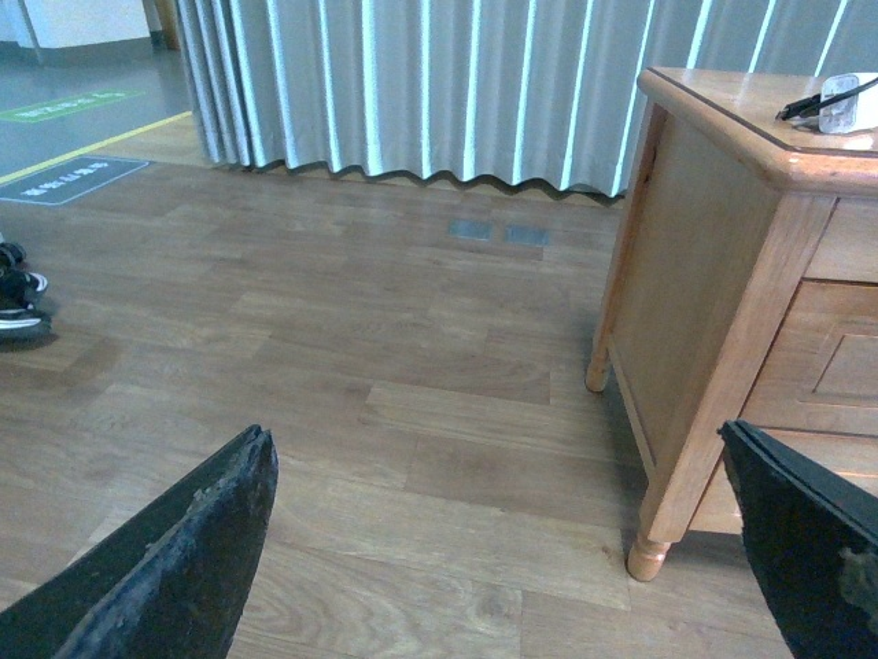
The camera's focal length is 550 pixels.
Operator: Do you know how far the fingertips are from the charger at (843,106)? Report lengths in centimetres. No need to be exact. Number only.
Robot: 45
